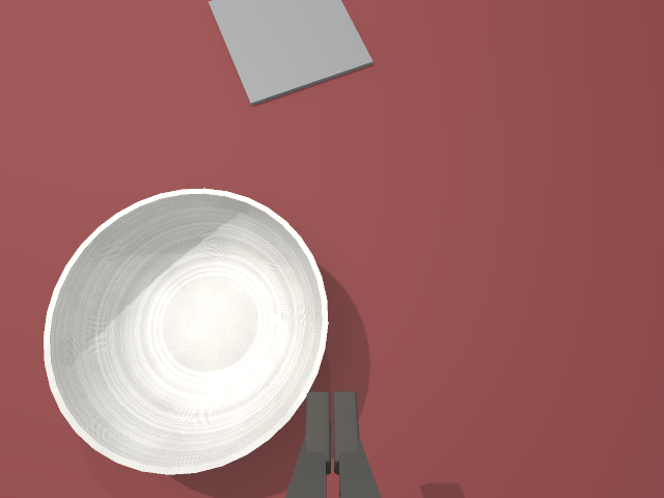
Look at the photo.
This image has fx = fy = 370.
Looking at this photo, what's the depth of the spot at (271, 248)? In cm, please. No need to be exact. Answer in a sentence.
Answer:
The range from the camera to the spot at (271, 248) is 22 cm.
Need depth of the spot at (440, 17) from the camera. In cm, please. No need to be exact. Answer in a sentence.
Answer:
Along the camera's viewing axis, the spot at (440, 17) is 29 cm out.
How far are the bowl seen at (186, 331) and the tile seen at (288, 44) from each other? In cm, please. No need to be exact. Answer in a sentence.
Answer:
The bowl seen at (186, 331) and the tile seen at (288, 44) sit about 21 cm from each other.
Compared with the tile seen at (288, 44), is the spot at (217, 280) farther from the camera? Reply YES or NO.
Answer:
NO.
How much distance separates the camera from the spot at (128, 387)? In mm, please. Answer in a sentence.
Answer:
The depth of the spot at (128, 387) is 203 mm.
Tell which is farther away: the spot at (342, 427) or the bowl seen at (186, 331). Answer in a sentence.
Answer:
Of the spot at (342, 427) and the bowl seen at (186, 331), the more remote from the camera is the bowl seen at (186, 331).
